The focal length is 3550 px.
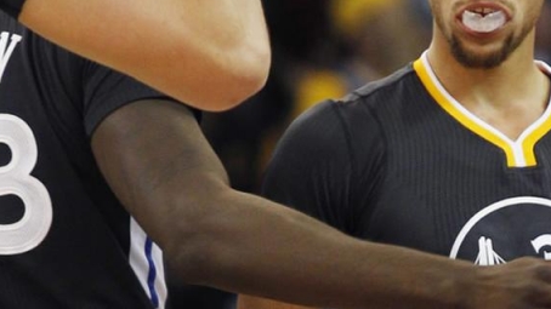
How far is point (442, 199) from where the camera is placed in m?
8.33

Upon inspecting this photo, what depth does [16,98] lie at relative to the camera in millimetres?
8295

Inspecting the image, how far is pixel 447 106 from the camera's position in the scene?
8.68m

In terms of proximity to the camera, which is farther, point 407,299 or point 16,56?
point 16,56

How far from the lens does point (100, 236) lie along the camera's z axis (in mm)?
8265

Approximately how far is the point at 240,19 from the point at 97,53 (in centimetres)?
28

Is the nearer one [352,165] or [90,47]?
[90,47]

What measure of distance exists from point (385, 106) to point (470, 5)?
36 cm

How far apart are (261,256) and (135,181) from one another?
2.14ft

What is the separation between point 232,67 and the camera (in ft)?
20.8

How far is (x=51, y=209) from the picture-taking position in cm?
822

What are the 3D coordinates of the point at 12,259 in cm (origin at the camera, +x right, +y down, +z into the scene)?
(-61, 24, 822)

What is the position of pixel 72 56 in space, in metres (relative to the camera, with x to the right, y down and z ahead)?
(-0.47, -0.23, 8.18)

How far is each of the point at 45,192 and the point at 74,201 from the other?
0.23 feet

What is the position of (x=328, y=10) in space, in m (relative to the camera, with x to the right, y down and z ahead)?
(0.36, -0.99, 24.46)

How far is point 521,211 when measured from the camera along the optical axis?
8.27 m

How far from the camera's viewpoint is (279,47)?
24325 millimetres

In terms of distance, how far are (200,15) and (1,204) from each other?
207cm

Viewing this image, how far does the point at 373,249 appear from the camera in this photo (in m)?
6.88

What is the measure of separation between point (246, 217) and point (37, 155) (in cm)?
139

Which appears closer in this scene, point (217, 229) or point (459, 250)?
point (217, 229)
